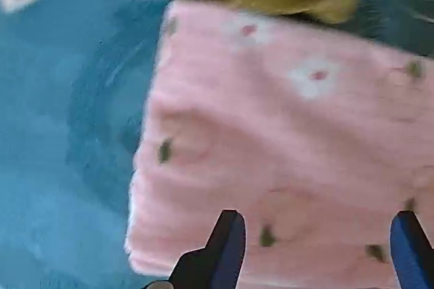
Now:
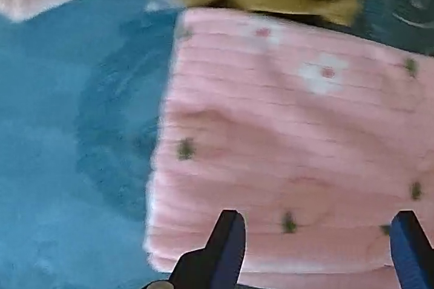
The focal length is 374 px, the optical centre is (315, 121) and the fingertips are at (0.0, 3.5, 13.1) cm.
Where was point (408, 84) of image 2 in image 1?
[409, 92]
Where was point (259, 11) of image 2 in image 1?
[245, 6]
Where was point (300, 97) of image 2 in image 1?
[288, 101]
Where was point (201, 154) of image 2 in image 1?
[181, 158]
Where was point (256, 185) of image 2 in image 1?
[236, 194]
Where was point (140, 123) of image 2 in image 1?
[128, 117]
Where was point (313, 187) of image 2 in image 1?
[296, 199]
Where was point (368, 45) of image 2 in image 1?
[367, 45]
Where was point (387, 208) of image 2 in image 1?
[376, 226]
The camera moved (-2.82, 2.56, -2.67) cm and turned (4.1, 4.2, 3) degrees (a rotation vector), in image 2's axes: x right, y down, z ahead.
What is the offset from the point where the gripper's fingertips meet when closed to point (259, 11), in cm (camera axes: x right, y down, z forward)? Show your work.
In image 1: (245, 6)
Lens distortion: small
Corrected for the turn = (245, 6) rotated by (-4.1, -4.2, -3) degrees = (213, 38)
Shift in x = 213 - 259 = -46 px
Pixels from centre = 213 - 315 = -102 px
Depth = (focal length * move right - pixels from centre * move ahead) / shift = (374 * (-2.82) - (-102) * (-2.67)) / (-46) = (-1054.68 - 272.34) / (-46) = -1327.02 / (-46) = 28.8 cm
Right of the camera ~ -4.4 cm
Down from the camera ~ -8.8 cm
Offset = (right, down, depth) - fingertips = (-4.4, -8.8, 28.8) - (0.0, 3.5, 13.1) = (-4.4, -12.3, 15.7) cm
Would closing now pinch that exact spot? no
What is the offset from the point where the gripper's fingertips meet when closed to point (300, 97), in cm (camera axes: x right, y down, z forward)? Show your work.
In image 1: (288, 101)
Lens distortion: small
Corrected for the turn = (288, 101) rotated by (-4.1, -4.2, -3) degrees = (260, 130)
Shift in x = 260 - 300 = -40 px
Pixels from centre = 260 - 315 = -55 px
Depth = (focal length * move right - pixels from centre * move ahead) / shift = (374 * (-2.82) - (-55) * (-2.67)) / (-40) = (-1054.68 - 146.85) / (-40) = -1201.53 / (-40) = 30.0 cm
Right of the camera = (x - centre x) * depth / focal length = (300 - 315) * 30.0 / 374 = -1.2 cm
Down from the camera = (y - centre y) * depth / focal length = (97 - 121) * 30.0 / 374 = -1.9 cm
Offset = (right, down, depth) - fingertips = (-1.2, -1.9, 30.0) - (0.0, 3.5, 13.1) = (-1.2, -5.4, 16.9) cm
Would closing now pinch that exact spot? no
